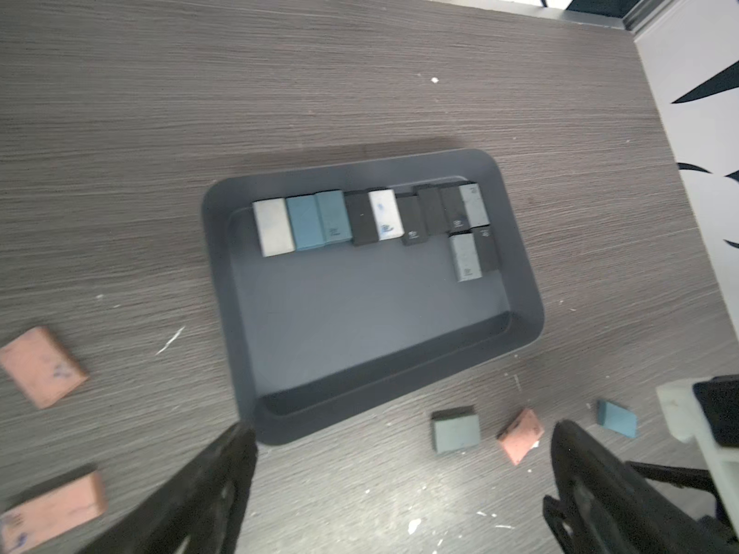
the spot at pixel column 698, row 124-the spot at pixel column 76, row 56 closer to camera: The spot at pixel column 76, row 56.
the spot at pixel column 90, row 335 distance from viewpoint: 0.24 m.
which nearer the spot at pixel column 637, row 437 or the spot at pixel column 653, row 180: The spot at pixel column 637, row 437.
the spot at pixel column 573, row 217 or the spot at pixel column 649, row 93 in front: The spot at pixel column 573, row 217.
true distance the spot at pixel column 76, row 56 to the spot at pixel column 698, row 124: 0.79 m.
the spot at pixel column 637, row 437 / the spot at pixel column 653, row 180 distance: 0.34 m.
